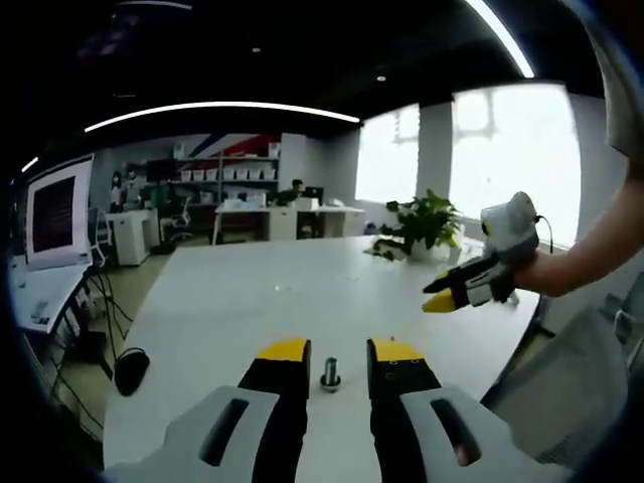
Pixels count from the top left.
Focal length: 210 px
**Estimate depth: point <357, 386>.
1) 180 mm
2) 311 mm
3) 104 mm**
2

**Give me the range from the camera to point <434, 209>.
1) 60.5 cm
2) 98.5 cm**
2

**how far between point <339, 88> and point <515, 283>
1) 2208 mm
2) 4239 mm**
2

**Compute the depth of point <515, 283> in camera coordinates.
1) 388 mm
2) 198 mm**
2

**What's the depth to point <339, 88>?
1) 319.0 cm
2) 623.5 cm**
1

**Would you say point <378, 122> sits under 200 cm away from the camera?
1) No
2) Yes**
1

